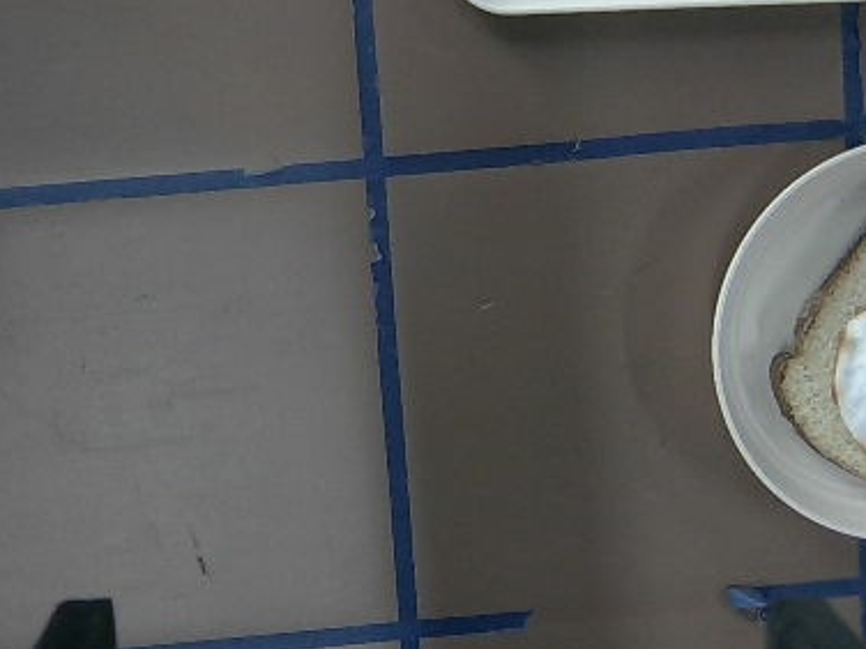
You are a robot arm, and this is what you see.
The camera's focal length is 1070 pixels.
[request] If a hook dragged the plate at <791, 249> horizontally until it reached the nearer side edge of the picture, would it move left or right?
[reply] right
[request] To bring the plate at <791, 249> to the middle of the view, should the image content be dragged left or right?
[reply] left
